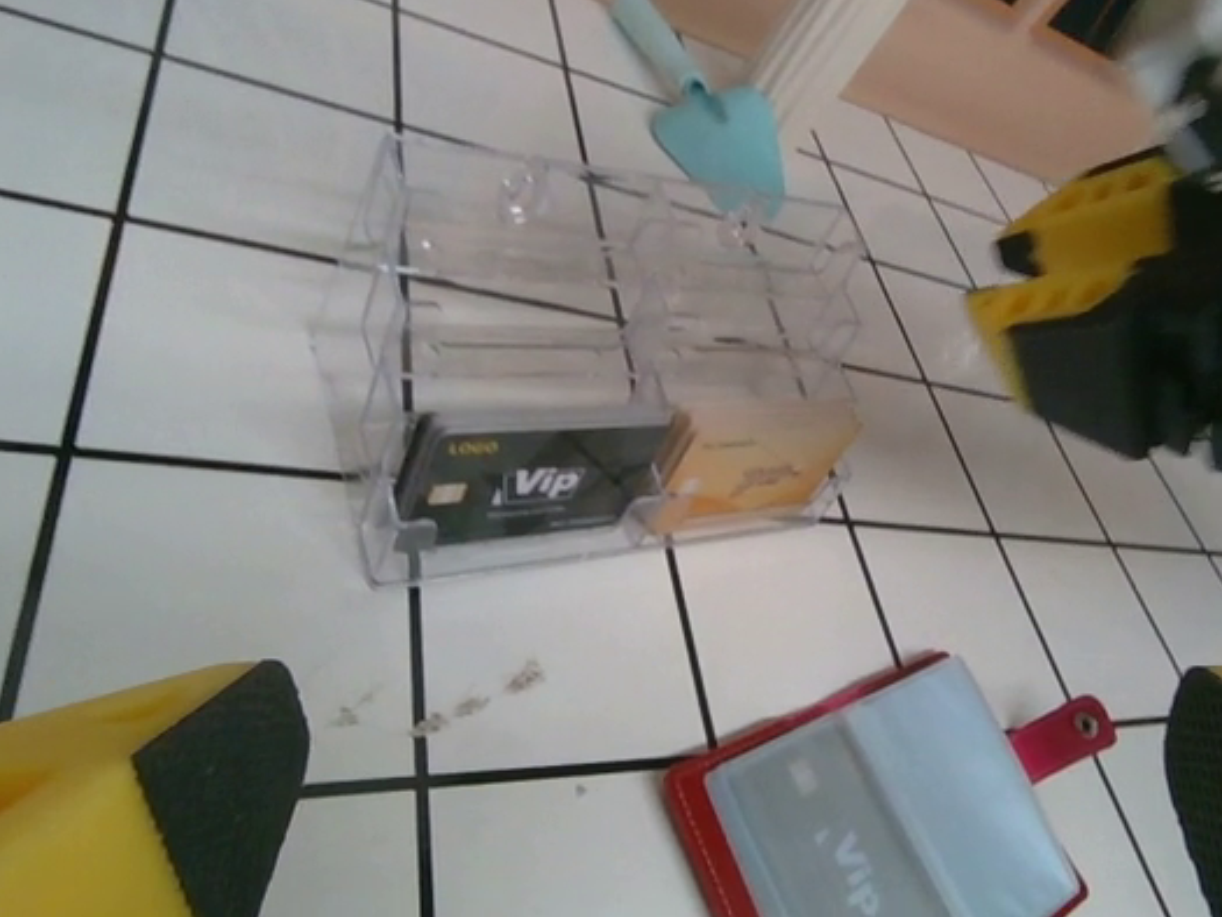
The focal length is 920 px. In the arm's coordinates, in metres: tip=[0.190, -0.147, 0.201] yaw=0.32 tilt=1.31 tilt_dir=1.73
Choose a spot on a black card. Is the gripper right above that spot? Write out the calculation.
Black card: pixel (529, 480)
Spot straight below the gripper: below the image
Offset right in the image ≈ 0.020 m
Offset up in the image ≈ 0.149 m
Image right, in the arm's axes = (cos(yaw), sin(yaw)) = (cos(0.32), sin(0.32)) = (0.949, 0.315)
Image up, in the arm's axes = (-sin(yaw), cos(yaw)) = (-0.315, 0.949)
Move = offset right · image right + offset up · image up = 0.020 · (0.949, 0.315) + 0.149 · (-0.315, 0.949) = (-0.028, 0.148) m
Target = tip + move = (0.190, -0.147) + (-0.028, 0.148) = (0.162, 0.001) m
Length of the move = √((-0.028)² + 0.148²) = 0.151 m
Lined up (within 0.02 m)? 0.151 ≥ 0.02, so no
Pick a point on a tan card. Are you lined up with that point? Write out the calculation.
Tan card: pixel (750, 473)
Spot straight below the gripper: below the image
Offset right in the image ≈ 0.106 m
Offset up in the image ≈ 0.189 m
Image right, in the arm's axes = (cos(yaw), sin(yaw)) = (cos(0.32), sin(0.32)) = (0.949, 0.315)
Image up, in the arm's axes = (-sin(yaw), cos(yaw)) = (-0.315, 0.949)
Move = offset right · image right + offset up · image up = 0.106 · (0.949, 0.315) + 0.189 · (-0.315, 0.949) = (0.041, 0.213) m
Target = tip + move = (0.190, -0.147) + (0.041, 0.213) = (0.231, 0.066) m
Length of the move = √(0.041² + 0.213²) = 0.217 m
Lined up (within 0.02 m)? 0.217 ≥ 0.02, so no
